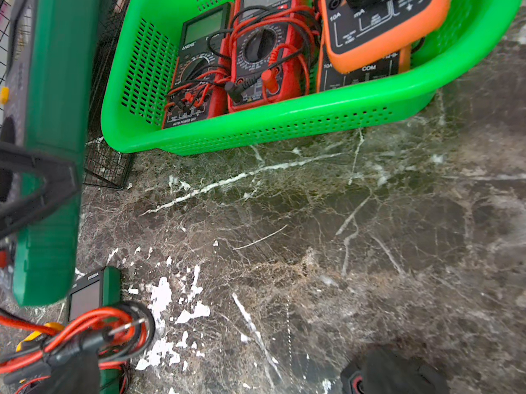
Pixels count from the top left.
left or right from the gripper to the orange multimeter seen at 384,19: Right.
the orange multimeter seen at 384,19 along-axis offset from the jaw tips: 15.6 cm.
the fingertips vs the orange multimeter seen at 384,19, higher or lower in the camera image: Lower.
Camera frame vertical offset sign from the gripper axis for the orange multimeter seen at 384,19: Up.
